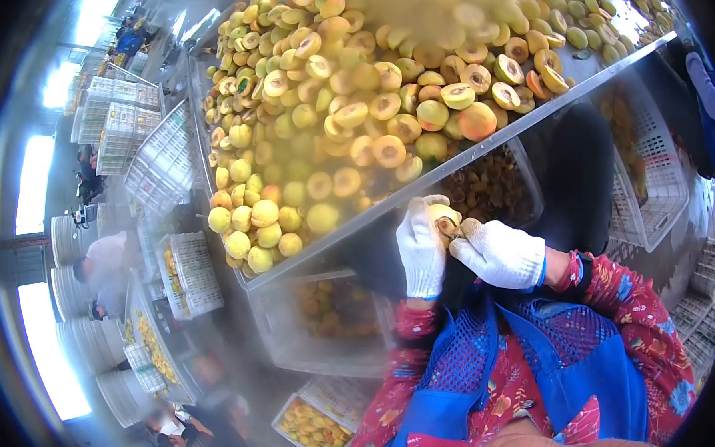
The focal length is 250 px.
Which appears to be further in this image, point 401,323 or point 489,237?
point 401,323

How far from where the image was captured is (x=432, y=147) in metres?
0.413

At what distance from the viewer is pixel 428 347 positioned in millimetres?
327

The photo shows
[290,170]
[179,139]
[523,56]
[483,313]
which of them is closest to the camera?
[483,313]

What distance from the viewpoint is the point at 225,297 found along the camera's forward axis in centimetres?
138.4

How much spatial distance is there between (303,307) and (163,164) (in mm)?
850

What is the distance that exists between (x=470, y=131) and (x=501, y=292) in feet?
0.877

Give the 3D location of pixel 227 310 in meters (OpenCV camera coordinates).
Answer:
(-0.880, 0.586, 1.411)

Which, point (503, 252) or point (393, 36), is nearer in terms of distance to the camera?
point (503, 252)

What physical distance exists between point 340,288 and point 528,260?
86.6cm

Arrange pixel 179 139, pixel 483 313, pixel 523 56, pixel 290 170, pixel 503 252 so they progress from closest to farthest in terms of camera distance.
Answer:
pixel 503 252 < pixel 483 313 < pixel 523 56 < pixel 290 170 < pixel 179 139

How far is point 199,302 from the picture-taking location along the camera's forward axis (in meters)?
1.233

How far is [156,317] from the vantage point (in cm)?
141.3

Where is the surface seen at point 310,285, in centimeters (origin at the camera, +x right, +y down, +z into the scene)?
(-20.7, 27.4, 105.3)

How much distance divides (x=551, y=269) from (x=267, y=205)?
1.787 ft

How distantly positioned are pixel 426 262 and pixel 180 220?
1.954 m

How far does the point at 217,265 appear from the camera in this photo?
138.7 cm

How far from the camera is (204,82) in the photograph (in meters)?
0.781

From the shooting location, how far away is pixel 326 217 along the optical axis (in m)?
0.518

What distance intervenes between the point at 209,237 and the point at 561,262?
66.71 inches

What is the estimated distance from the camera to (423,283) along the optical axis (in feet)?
0.992

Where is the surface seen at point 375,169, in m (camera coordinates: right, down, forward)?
(0.036, -0.110, 0.490)

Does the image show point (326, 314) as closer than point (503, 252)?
No
